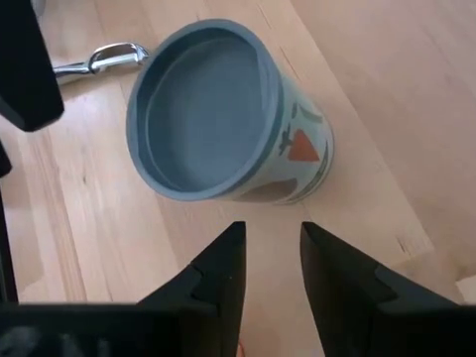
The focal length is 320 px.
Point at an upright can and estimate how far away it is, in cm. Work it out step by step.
Position in the image: (228, 118)
Opposite edges: (228, 198), (232, 21)
Size in the image = √((232 - 228)² + (198 - 21)²) = 177 px
Physical size ≈ 5.8 cm
Depth = focal length × physical size / size in the image = 320 × 5.8 / 177 = 10.5 cm
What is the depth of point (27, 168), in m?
0.302
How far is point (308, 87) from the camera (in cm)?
18.1
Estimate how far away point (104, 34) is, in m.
0.269
